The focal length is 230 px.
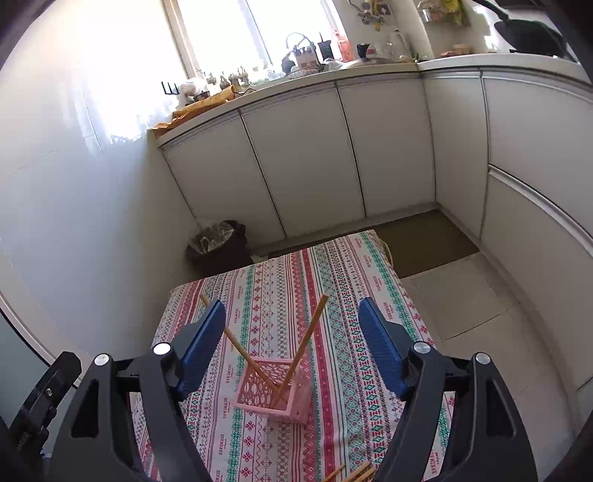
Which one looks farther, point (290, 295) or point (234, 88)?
point (234, 88)

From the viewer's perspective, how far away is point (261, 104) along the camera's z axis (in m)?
0.770

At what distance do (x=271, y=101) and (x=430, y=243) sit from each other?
2.944ft

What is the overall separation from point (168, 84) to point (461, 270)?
1.724 m

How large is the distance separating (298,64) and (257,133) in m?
0.695

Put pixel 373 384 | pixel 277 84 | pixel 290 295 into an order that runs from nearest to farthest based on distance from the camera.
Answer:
pixel 373 384
pixel 290 295
pixel 277 84

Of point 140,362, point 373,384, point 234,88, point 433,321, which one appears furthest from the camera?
point 234,88

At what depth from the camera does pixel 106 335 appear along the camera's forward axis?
41.4 cm

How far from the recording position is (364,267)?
19.11 inches

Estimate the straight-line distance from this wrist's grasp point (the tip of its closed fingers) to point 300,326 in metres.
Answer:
0.312

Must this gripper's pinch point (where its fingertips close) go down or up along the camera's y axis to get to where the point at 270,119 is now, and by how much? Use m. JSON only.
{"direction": "up", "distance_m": 0.534}

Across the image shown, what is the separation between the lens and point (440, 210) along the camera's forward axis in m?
0.999

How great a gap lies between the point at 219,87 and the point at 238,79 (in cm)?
12.6

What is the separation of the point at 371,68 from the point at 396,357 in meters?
0.989

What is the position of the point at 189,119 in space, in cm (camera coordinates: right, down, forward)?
(-43.0, -52.3, 78.4)

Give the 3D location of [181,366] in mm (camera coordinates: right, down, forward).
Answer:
(-39, 42, 65)

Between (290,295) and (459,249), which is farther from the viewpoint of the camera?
(459,249)

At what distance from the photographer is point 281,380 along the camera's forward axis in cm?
27.5

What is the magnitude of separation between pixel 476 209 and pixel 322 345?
78.7cm

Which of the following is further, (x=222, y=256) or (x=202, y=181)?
(x=202, y=181)

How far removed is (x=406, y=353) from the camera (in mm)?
70

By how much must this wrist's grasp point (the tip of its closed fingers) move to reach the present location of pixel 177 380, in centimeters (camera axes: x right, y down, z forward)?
(-3.9, 0.8, -7.1)

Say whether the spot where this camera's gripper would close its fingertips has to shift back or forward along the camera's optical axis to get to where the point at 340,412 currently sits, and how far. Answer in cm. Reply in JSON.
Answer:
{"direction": "forward", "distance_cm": 13.2}

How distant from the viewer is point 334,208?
1036mm

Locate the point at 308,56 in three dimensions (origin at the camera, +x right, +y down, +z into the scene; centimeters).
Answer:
(9.8, -111.9, 101.7)

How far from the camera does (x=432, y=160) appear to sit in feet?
2.875

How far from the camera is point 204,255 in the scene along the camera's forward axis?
83.6 cm
